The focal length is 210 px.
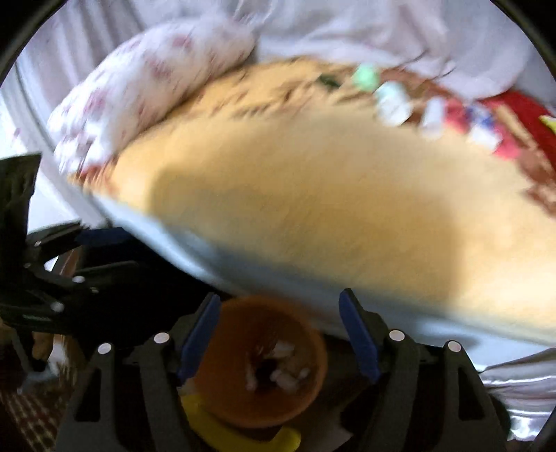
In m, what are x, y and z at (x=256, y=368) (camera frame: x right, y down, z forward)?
(-0.062, 0.332, 0.487)

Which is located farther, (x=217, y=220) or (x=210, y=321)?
(x=217, y=220)

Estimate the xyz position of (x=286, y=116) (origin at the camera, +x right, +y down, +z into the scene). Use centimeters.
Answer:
(0.9, -18.1, 27.5)

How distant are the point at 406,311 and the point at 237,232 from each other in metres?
0.15

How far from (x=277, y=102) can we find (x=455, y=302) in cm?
37.2

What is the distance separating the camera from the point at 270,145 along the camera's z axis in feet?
0.61

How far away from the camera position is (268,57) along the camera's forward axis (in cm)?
54.1

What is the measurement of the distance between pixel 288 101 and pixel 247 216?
269 mm

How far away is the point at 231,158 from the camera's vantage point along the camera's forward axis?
190 millimetres

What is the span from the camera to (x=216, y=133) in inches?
9.73

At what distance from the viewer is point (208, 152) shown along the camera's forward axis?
0.694 ft

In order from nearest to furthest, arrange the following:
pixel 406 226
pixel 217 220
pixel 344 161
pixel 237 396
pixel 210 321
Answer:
pixel 210 321
pixel 406 226
pixel 344 161
pixel 217 220
pixel 237 396

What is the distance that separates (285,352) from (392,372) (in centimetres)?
51.2

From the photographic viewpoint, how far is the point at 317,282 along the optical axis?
6.32 inches

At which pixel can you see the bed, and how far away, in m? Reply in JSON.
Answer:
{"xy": [312, 185], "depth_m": 0.149}

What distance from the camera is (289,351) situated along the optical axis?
1.650ft

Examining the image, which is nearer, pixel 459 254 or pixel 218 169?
pixel 459 254

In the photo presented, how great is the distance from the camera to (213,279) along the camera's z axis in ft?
1.83
